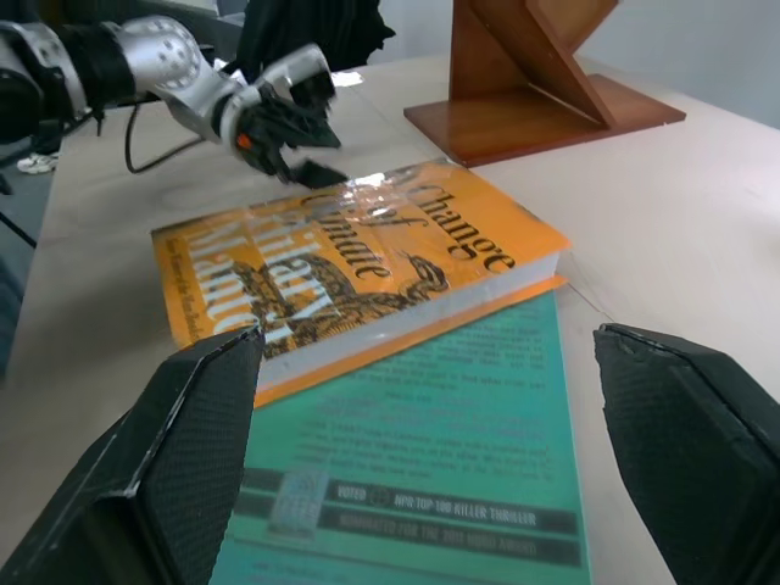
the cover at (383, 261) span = 22cm
